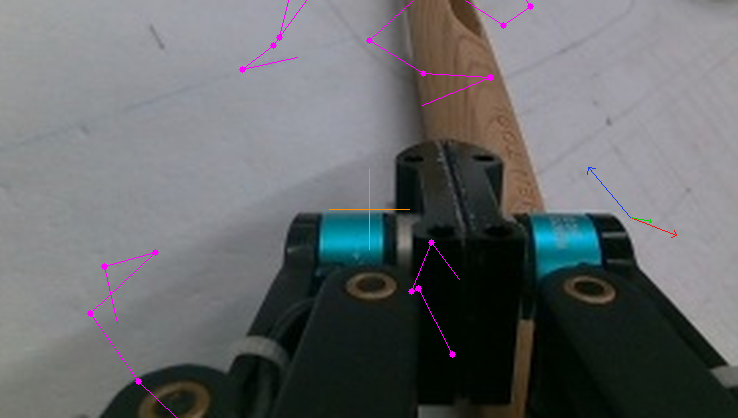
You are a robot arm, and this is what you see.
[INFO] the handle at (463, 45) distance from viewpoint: 122 mm.
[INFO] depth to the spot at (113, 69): 104 mm.
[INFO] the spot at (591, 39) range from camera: 187 mm.
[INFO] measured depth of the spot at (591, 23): 191 mm.
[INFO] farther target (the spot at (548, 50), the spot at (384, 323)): The spot at (548, 50).
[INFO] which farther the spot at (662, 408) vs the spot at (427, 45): The spot at (427, 45).
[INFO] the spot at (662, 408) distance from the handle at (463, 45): 87 mm.
